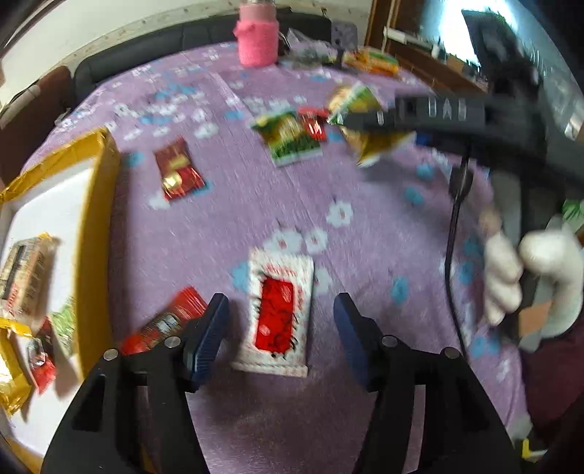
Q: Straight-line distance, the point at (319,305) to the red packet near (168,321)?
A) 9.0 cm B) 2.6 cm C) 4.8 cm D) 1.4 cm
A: A) 9.0 cm
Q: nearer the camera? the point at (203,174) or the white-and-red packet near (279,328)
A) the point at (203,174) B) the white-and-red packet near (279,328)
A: B) the white-and-red packet near (279,328)
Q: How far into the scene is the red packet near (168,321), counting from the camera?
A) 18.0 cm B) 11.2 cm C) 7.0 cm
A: B) 11.2 cm
